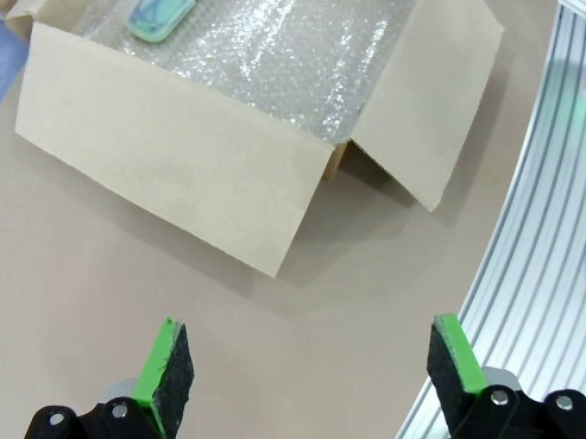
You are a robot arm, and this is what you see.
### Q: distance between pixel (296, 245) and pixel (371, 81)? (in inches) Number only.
7.3

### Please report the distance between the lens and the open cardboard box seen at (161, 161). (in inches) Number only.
14.8

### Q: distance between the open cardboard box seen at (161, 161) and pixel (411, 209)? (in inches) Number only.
9.6

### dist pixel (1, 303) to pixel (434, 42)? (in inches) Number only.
20.7

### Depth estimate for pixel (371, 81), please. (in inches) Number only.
16.9

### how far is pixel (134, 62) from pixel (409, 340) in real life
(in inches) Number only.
14.6

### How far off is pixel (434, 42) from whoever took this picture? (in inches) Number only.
14.0

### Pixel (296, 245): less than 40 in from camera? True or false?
true

